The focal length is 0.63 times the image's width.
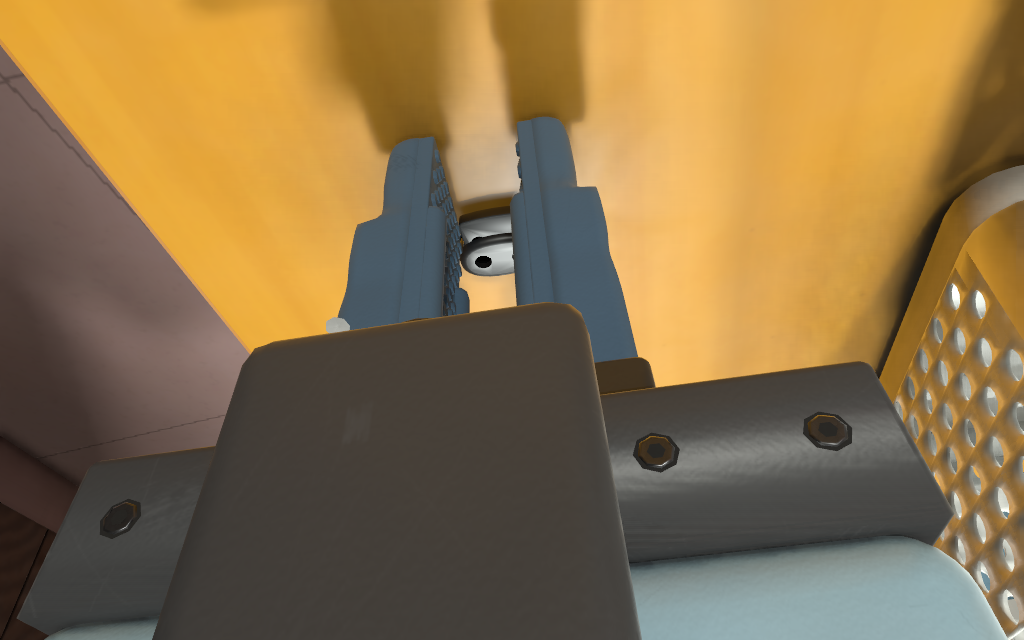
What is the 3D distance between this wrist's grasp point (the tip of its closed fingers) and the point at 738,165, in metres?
0.061

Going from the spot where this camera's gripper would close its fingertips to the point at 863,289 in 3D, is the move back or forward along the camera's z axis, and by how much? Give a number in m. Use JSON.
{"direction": "forward", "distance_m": 0.038}

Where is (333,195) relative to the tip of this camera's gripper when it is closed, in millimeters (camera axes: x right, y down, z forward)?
(-37, 3, 2)

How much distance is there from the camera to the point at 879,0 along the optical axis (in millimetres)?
128

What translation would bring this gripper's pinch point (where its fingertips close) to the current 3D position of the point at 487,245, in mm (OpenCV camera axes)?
(0, 15, 8)

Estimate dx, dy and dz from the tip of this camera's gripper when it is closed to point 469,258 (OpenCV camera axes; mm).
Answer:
(-5, 18, 10)

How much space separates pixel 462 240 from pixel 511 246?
0.043 feet

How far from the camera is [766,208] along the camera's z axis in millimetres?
167

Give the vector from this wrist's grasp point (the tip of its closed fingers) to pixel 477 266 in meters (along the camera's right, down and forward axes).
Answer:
(-0.003, 0.019, 0.013)

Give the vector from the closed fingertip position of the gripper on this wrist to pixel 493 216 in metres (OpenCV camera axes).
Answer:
(0.002, 0.008, 0.004)

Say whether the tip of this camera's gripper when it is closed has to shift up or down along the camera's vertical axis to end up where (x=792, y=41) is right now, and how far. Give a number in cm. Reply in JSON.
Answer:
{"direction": "up", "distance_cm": 2.4}

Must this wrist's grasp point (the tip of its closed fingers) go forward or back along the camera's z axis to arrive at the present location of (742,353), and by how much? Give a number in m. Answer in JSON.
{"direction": "forward", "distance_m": 0.059}

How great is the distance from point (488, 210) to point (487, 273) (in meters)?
0.018

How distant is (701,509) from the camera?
0.064 m

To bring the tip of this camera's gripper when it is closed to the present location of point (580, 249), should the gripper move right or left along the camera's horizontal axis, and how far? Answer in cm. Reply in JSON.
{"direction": "right", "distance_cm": 1.8}

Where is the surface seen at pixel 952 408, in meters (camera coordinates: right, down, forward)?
(0.115, 0.023, 0.170)

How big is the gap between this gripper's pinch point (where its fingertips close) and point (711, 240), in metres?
0.064

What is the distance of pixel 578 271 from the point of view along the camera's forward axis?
10.5 centimetres

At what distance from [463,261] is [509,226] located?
0.015 meters

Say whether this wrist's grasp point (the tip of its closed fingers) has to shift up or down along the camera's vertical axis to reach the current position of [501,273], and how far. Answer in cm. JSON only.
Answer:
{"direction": "down", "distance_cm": 2.1}
